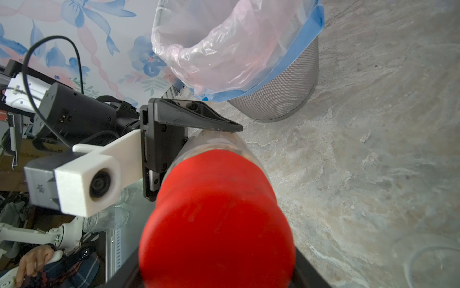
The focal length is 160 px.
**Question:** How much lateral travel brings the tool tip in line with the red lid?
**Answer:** left 0.5cm

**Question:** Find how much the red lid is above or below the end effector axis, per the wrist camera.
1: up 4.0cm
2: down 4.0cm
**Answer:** 1

